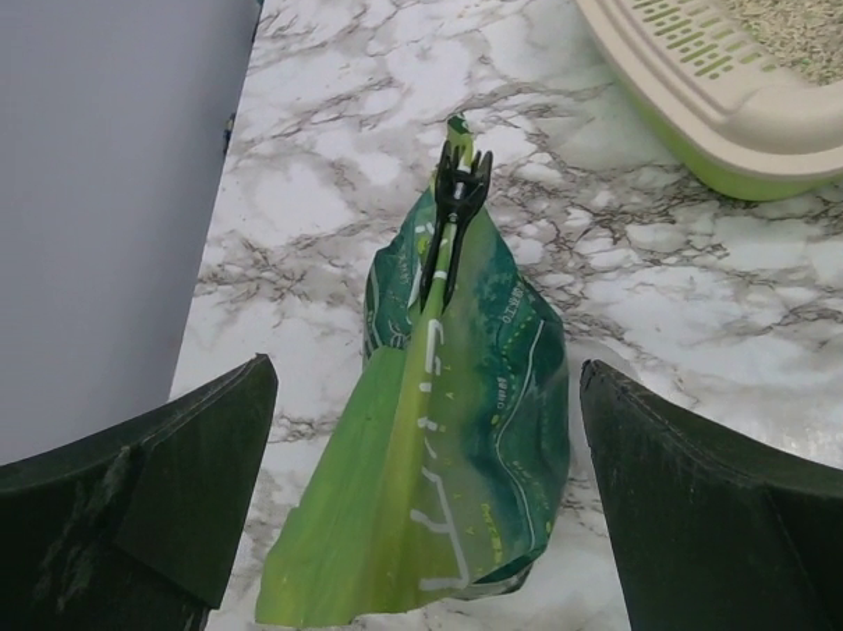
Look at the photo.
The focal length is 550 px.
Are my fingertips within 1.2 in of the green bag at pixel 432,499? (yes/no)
No
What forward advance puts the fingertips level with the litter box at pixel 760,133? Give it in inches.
Around 7 in to go.
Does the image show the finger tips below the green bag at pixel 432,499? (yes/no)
No.
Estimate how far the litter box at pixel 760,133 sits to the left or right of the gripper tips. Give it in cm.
18 cm to the right, more or less.
